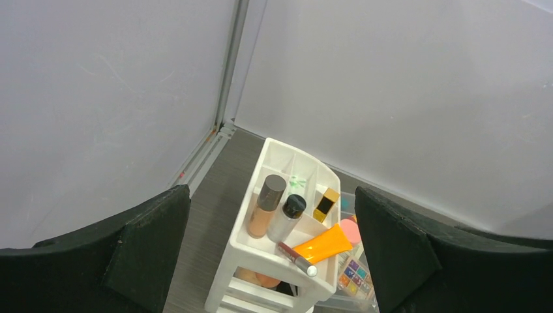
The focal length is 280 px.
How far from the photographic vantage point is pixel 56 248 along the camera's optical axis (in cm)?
6.5

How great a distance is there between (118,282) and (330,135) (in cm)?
84.6

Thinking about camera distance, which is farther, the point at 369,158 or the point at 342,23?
the point at 369,158

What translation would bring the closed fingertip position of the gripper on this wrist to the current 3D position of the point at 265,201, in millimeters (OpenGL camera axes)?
(-13, -41, -237)

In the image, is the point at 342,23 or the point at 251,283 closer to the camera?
the point at 251,283

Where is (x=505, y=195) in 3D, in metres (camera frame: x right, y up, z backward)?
(0.715, -0.118, -0.871)

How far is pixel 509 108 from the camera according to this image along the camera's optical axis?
711mm

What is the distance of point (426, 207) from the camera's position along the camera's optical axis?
946mm

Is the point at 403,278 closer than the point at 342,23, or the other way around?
the point at 403,278

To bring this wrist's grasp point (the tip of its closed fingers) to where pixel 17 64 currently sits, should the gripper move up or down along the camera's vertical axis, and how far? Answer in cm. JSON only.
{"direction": "up", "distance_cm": 10.2}

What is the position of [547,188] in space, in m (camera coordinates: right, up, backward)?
(0.796, -0.087, -0.819)

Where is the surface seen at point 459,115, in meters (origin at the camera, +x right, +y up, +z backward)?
(0.493, 0.115, -0.753)

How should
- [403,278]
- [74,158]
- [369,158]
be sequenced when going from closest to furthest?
[403,278] → [74,158] → [369,158]

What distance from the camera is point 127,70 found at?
0.398 m

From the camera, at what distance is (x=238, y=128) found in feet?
3.100

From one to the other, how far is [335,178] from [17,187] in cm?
46.8

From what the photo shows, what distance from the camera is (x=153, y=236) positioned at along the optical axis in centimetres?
10.5

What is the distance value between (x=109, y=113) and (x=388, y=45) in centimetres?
63.0

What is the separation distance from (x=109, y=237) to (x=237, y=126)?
0.894 m

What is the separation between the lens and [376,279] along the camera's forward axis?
117mm

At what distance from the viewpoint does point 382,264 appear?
0.366 ft

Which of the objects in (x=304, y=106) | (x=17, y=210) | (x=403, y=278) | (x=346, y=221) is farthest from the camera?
(x=304, y=106)

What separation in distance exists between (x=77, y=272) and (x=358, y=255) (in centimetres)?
55.6

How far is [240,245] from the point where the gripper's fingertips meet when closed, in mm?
238

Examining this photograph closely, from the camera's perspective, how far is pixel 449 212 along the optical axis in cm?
95.6

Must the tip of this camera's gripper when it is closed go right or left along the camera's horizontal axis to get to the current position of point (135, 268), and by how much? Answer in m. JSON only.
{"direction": "left", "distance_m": 0.044}

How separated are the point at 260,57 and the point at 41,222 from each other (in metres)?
0.623
